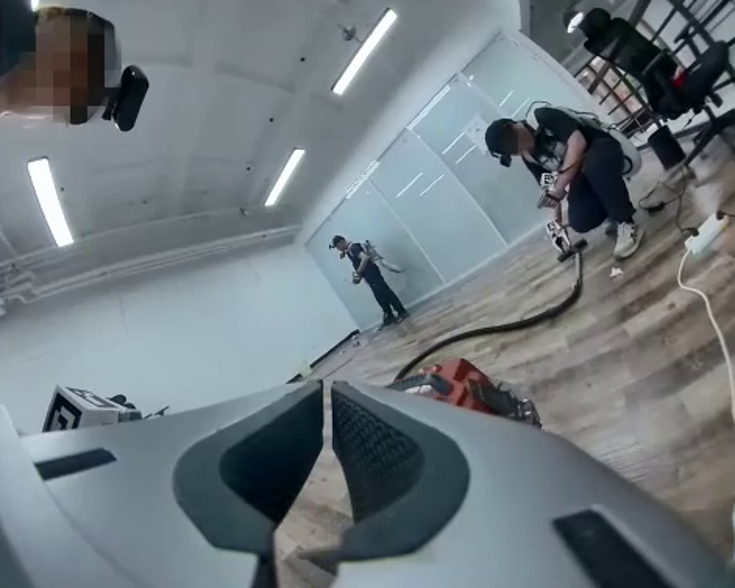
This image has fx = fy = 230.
1. Could you estimate how far the vacuum cleaner at (478, 387) is from the camera, in m?
0.37
2. Say the depth of the spot at pixel (192, 351). Give it in m.
3.06
3. camera to the spot at pixel (376, 85) longer than camera to the spot at pixel (161, 172)? Reply YES or NO.
YES
4. If I'm looking through this camera, how far away is the spot at pixel (418, 340), in m?
2.33
5. The spot at pixel (336, 128) — depth, in m?
3.83
6. Depth reading at the spot at pixel (337, 281), in m?
5.26
7. how about the spot at pixel (170, 116), is it farther than 5 metres from the camera
Reply YES or NO.
NO
